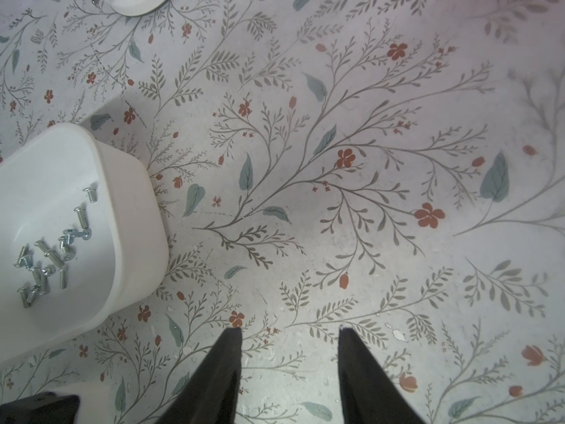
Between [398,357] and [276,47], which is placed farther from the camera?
[276,47]

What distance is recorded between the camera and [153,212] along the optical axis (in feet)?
0.75

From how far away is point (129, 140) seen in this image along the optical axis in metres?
0.27

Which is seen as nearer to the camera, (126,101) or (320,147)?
(320,147)

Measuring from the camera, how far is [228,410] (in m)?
0.08

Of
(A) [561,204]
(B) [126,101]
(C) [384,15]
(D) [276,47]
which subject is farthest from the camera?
(B) [126,101]

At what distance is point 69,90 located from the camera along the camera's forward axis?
301 millimetres

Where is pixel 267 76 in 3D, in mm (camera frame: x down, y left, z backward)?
(-120, 14, -222)

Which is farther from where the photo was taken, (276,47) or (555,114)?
(276,47)

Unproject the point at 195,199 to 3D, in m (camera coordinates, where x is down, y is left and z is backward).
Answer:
(-0.012, 0.086, -0.238)

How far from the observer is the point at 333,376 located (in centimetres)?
19.1

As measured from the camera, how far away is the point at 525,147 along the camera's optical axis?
16.1 centimetres

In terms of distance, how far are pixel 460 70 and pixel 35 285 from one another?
478mm

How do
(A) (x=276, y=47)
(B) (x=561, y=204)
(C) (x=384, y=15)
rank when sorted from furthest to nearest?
(A) (x=276, y=47), (C) (x=384, y=15), (B) (x=561, y=204)

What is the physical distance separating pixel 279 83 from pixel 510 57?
176 mm

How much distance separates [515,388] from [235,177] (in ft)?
0.83

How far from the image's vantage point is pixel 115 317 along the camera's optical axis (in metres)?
0.26

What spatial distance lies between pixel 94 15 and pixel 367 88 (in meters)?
0.35

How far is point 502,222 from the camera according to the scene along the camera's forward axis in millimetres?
163

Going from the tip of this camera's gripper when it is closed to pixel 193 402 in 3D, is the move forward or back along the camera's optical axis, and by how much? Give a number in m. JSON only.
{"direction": "back", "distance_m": 0.035}

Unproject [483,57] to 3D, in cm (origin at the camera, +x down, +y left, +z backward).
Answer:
(-10.8, -15.1, -17.1)

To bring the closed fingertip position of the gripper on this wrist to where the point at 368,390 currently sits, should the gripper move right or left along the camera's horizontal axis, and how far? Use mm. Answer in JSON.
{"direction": "right", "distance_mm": 20}

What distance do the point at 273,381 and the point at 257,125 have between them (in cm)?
21.2

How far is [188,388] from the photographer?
0.216 ft

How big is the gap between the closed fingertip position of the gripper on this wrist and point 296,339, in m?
0.12

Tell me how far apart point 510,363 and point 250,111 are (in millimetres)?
270

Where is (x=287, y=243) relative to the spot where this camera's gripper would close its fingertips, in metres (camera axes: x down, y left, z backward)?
(-0.023, -0.002, -0.112)
